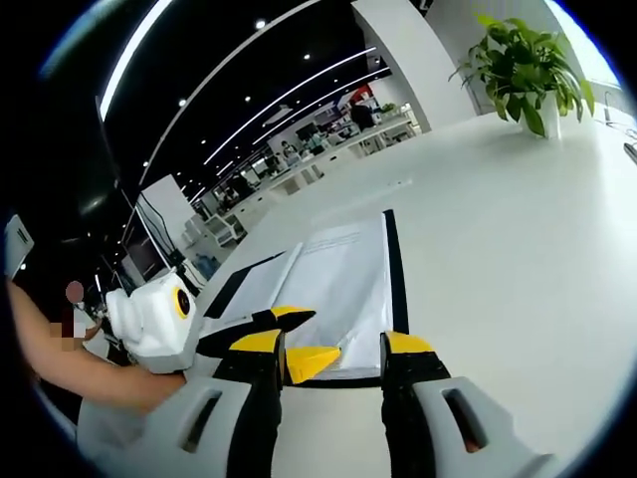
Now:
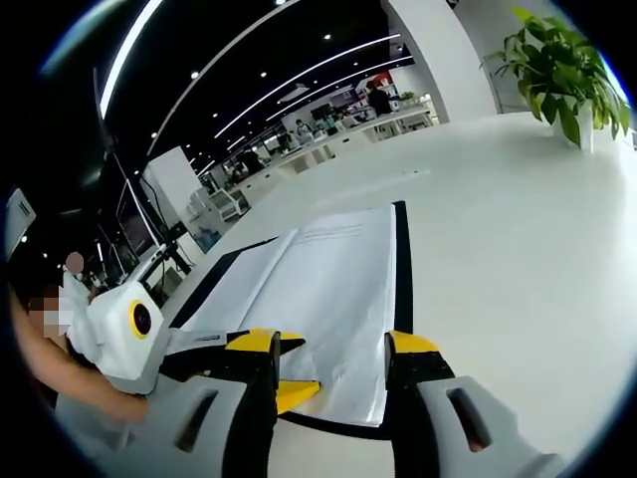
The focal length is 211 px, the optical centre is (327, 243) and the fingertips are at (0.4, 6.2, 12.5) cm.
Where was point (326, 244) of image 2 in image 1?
[329, 253]
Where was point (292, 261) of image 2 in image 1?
[300, 272]
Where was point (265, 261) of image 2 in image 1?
[276, 274]
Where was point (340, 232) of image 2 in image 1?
[340, 241]
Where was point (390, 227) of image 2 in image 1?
[382, 234]
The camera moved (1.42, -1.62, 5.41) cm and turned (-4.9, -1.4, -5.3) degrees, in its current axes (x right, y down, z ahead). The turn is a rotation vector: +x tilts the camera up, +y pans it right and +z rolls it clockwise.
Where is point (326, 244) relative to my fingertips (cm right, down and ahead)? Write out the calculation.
Same point in image 1: (329, 253)
Lens distortion: small
Without the rotation = (329, 253) rotated by (4.9, 1.4, 5.3) degrees = (334, 235)
Shift in y = 235 - 244 = -9 px, too small to triangulate
Depth by eye ≈ 30.4 cm
Right of the camera ≈ 0.0 cm
Down from the camera ≈ 0.1 cm
Offset = (right, down, depth) - fingertips = (0.0, 0.1, 30.4) - (0.4, 6.2, 12.5) = (-0.4, -6.1, 17.9) cm
Would closing now pinch that exact spot? no
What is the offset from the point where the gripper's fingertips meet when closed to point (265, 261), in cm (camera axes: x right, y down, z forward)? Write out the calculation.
Same point in image 1: (276, 274)
Lens distortion: small
Without the rotation = (276, 274) rotated by (4.9, 1.4, 5.3) degrees = (280, 251)
Shift in x = 280 - 265 = 15 px
Pixels from centre = 280 - 327 = -47 px
Depth = (focal length · move right - pixels from centre · move ahead) / shift = (211 · 1.42 - (-47) · 5.41) / 15 = (299.62 - (-254.27)) / 15 = 553.89 / 15 = 36.9 cm
Right of the camera ≈ -11.2 cm
Down from the camera ≈ 3.2 cm
Offset = (right, down, depth) - fingertips = (-11.2, 3.2, 36.9) - (0.4, 6.2, 12.5) = (-11.6, -3.0, 24.4) cm
Would closing now pinch that exact spot? no
